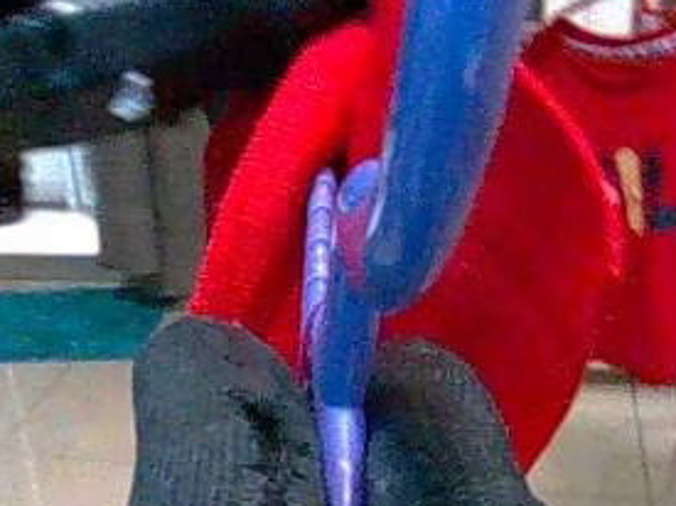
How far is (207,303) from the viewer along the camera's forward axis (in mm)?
119

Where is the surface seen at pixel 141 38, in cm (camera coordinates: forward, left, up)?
(15.6, 3.2, 3.4)

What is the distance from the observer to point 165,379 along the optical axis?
0.079 m

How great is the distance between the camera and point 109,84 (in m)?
0.160

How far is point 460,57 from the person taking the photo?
2.22 inches

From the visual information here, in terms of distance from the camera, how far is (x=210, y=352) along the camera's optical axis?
82mm

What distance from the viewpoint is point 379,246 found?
6.1cm

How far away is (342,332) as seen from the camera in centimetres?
7.6

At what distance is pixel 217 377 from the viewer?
0.078 m

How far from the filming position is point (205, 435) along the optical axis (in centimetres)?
7.1
